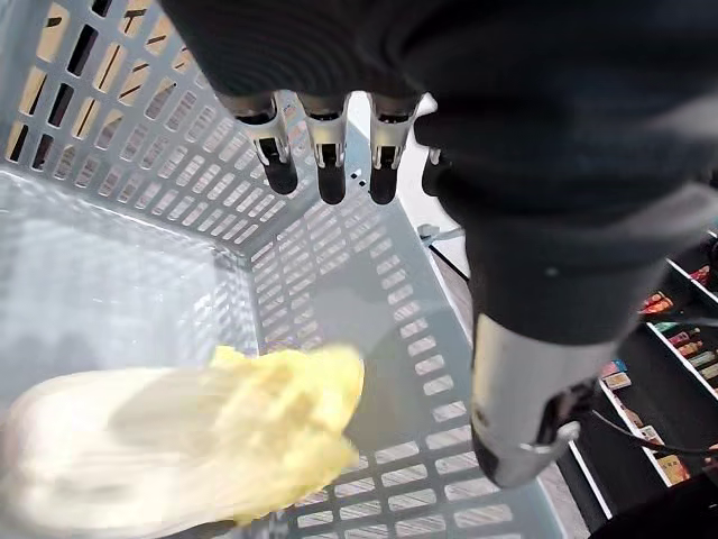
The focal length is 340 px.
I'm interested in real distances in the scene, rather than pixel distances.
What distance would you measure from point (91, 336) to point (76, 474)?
119mm

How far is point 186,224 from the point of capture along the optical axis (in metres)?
0.324

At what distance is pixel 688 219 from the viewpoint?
0.181 feet

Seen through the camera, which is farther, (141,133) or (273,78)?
(141,133)

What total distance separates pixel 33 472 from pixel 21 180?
216 mm

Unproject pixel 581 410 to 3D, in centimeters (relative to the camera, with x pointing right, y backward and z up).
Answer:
(5.3, -8.4, -3.2)

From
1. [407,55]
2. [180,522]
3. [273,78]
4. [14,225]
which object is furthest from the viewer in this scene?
[14,225]

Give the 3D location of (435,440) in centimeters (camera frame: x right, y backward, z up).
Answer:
(4.2, -21.0, -9.9)

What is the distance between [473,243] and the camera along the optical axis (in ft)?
0.218

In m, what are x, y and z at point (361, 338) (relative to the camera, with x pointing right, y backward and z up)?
(-0.005, -0.264, -0.046)

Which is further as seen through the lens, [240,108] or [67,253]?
[67,253]

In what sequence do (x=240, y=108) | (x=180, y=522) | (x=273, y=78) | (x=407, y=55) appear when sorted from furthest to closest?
(x=180, y=522)
(x=240, y=108)
(x=273, y=78)
(x=407, y=55)

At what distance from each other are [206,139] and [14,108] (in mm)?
109

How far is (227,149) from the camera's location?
0.279 m

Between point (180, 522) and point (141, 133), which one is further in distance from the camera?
point (141, 133)

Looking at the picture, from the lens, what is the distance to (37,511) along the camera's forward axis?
137 millimetres

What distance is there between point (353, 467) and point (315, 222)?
21.3 cm

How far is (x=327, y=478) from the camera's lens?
0.203 m

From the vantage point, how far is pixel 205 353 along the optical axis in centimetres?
28.6

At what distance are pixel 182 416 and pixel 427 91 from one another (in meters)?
0.189

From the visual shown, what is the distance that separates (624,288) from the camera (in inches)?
2.38

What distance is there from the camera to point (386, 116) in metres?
0.143
